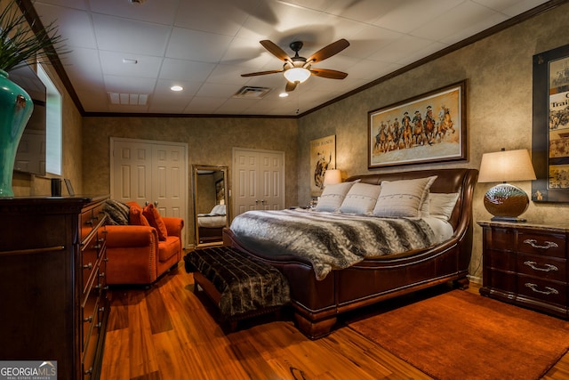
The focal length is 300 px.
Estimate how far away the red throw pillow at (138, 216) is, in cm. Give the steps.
Opposite edges: (134, 204), (134, 225)
Physical size ≈ 24.0 cm
Size in pixels = 225 − 204 = 21 px
Depth = focal length × physical size / size in pixels = 300 × 24.0 / 21 = 342.9 cm
